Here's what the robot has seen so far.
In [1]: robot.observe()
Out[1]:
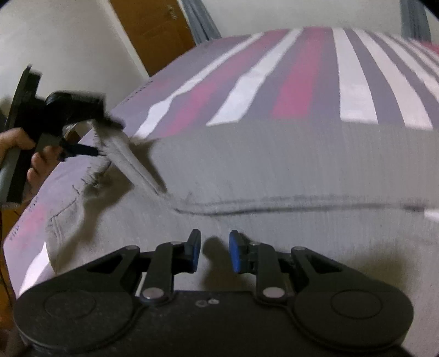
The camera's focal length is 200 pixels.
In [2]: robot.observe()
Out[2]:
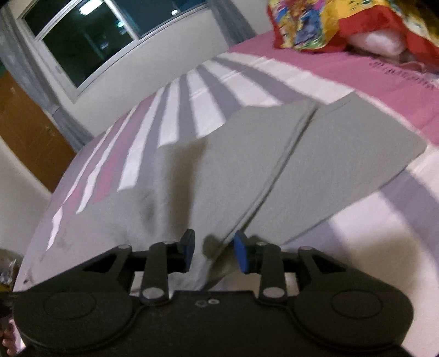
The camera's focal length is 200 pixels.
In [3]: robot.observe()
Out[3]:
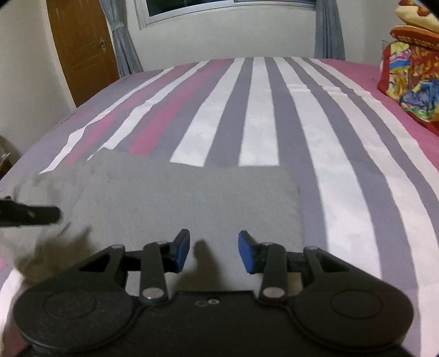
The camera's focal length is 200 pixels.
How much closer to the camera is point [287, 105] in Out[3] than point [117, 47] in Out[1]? 137 cm
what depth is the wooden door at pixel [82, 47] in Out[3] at 146 cm
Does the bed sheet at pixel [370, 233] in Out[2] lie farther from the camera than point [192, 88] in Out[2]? No
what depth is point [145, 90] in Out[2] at 170 cm
